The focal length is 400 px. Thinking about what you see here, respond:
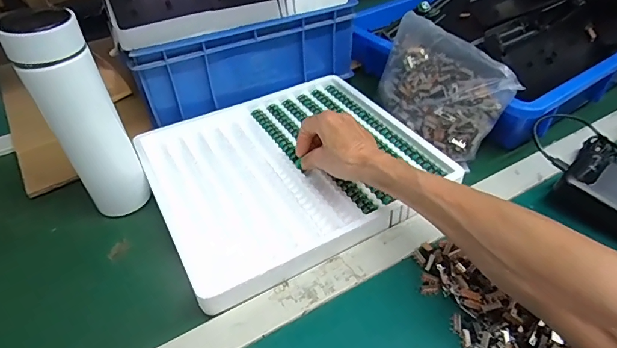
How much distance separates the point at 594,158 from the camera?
429mm

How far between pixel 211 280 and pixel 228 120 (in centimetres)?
27.0

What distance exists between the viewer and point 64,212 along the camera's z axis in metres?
0.49

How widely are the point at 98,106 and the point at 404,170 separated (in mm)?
308

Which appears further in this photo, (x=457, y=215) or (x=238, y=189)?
(x=238, y=189)

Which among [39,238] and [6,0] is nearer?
[39,238]

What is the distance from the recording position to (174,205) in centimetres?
45.2

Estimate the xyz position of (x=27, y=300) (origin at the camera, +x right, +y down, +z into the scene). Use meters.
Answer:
(-0.283, 0.127, 0.407)

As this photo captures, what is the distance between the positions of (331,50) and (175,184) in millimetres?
317

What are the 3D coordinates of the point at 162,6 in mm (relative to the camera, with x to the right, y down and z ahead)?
(-181, -206, 499)

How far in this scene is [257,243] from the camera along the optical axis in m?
0.41

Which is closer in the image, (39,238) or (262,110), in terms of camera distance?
(39,238)

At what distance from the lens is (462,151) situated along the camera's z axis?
49.4cm

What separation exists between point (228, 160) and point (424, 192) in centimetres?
27.1

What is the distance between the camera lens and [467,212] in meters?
0.31

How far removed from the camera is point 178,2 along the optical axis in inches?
19.97

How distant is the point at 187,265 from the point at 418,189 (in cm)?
22.2

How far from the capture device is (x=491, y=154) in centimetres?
52.4

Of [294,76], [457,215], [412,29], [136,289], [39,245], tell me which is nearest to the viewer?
[457,215]

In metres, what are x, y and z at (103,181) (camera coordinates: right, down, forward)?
(-0.226, 0.008, 0.446)

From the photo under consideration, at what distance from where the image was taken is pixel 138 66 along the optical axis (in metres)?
0.51

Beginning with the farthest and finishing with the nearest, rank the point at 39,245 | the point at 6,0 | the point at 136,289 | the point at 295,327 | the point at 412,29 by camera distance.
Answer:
the point at 6,0
the point at 412,29
the point at 39,245
the point at 136,289
the point at 295,327

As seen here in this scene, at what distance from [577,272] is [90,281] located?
0.43 metres
